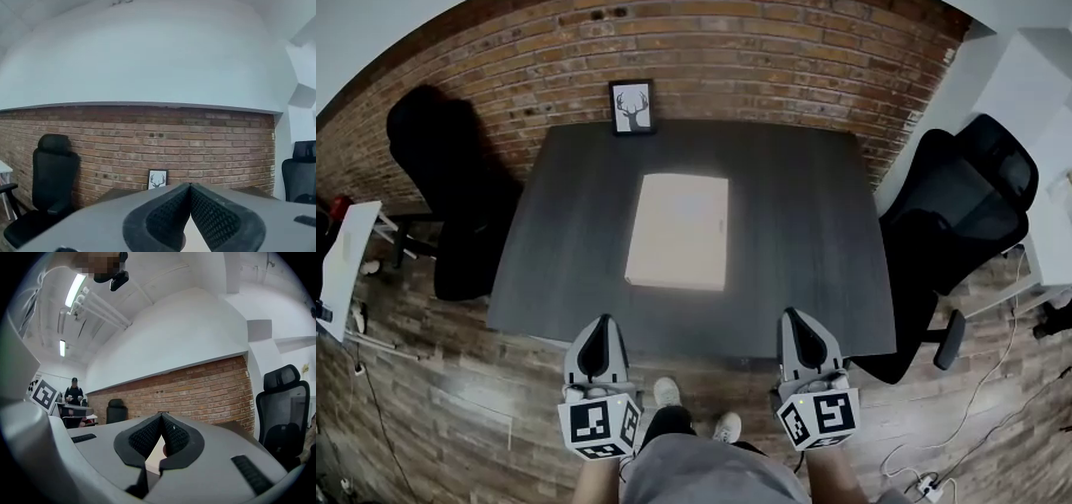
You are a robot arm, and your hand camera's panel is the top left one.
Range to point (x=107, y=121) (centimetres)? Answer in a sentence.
In camera coordinates, point (x=107, y=121) has a depth of 100.1 centimetres.
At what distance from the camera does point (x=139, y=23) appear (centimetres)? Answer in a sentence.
The estimated depth of point (x=139, y=23) from the camera is 98.3 centimetres.
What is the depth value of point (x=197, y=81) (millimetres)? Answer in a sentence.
Point (x=197, y=81) appears at a camera distance of 787 millimetres.
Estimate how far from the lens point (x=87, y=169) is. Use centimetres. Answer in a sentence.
The range from the camera to point (x=87, y=169) is 96.6 centimetres.
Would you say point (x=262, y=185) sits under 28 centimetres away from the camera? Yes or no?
No
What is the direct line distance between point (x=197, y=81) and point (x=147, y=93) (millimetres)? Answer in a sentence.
Taking depth into account, point (x=197, y=81) and point (x=147, y=93) are 370 millimetres apart.
